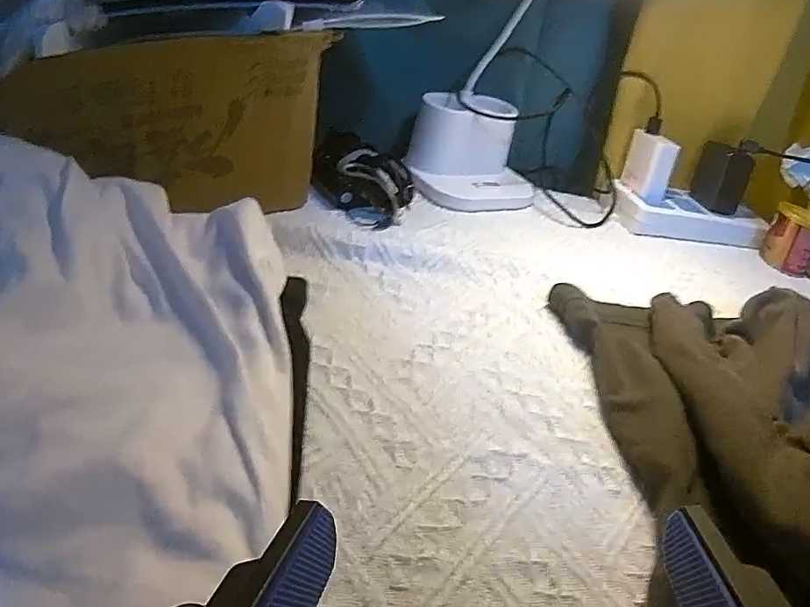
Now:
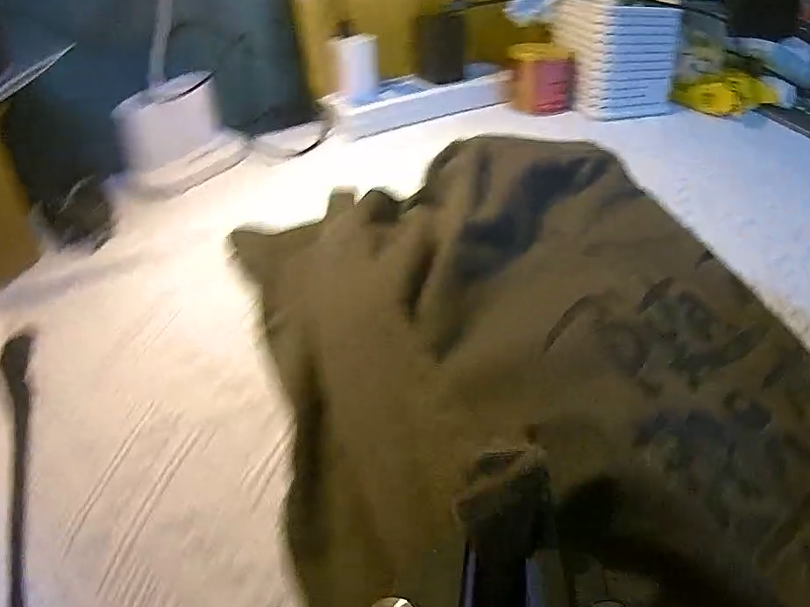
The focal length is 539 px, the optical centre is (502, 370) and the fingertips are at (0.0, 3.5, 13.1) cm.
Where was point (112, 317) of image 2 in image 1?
[421, 310]
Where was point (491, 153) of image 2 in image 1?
[798, 312]
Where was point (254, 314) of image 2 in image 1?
[586, 378]
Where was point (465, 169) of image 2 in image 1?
[784, 321]
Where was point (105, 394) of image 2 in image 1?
[423, 391]
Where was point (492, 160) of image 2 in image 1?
[799, 319]
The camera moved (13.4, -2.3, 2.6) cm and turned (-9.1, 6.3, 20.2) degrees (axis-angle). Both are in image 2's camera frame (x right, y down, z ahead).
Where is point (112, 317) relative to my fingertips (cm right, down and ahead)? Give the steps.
In image 1: (421, 310)
Lens distortion: too large to triangulate
Depth ≈ 25.3 cm
Right of the camera ≈ -22.7 cm
Down from the camera ≈ -3.1 cm
From the fingertips = (right, down, depth) − fingertips = (-22.7, -3.1, 25.3) − (0.0, 3.5, 13.1) = (-22.7, -6.6, 12.2) cm
Between the fingers? no
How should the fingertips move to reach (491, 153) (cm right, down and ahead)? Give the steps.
In image 1: (798, 312)
Lens distortion: too large to triangulate
Depth ≈ 30.0 cm
Right of the camera ≈ -0.6 cm
Down from the camera ≈ -12.8 cm
From the fingertips = (right, down, depth) − fingertips = (-0.6, -12.8, 30.0) − (0.0, 3.5, 13.1) = (-0.6, -16.3, 16.9) cm
Between the fingers? no
